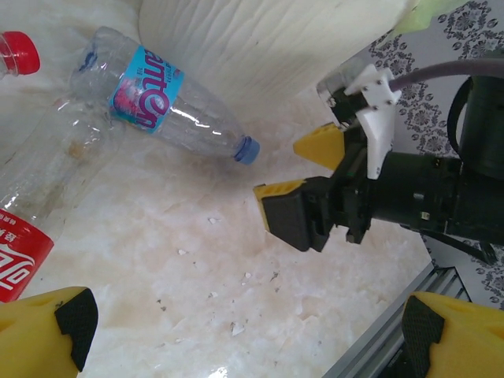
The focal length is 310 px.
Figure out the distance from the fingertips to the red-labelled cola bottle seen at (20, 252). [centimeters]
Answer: Around 16.8 centimeters.
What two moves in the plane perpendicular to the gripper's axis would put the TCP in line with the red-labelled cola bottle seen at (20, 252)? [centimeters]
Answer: 14.0 centimeters left, 4.4 centimeters down.
